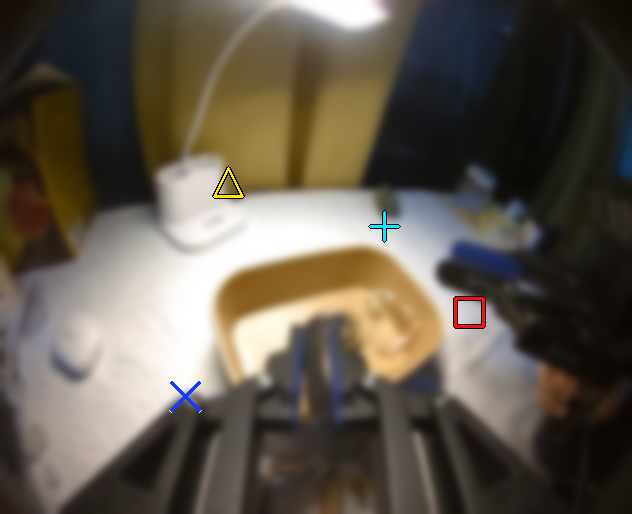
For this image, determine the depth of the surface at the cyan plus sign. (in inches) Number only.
13.9
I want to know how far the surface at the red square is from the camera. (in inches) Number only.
10.3
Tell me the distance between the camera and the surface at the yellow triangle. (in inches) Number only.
13.1
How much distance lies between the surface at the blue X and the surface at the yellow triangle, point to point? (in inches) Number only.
12.9
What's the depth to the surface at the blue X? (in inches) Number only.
2.6
